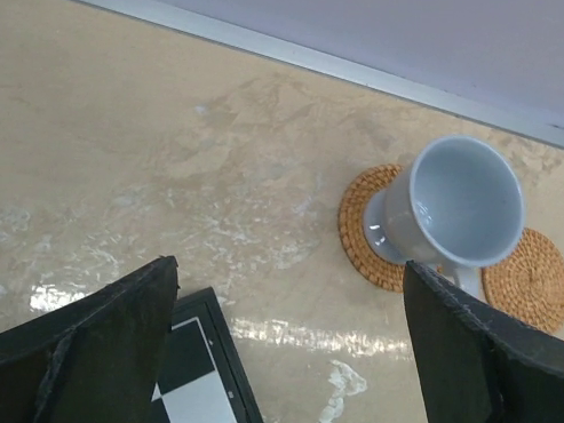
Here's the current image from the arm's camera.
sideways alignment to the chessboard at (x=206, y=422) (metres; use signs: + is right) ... -0.058
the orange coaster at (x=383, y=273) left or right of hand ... right
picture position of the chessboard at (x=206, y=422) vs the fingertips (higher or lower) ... lower
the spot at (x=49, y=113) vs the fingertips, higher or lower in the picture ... higher
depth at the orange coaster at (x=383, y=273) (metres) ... 0.356
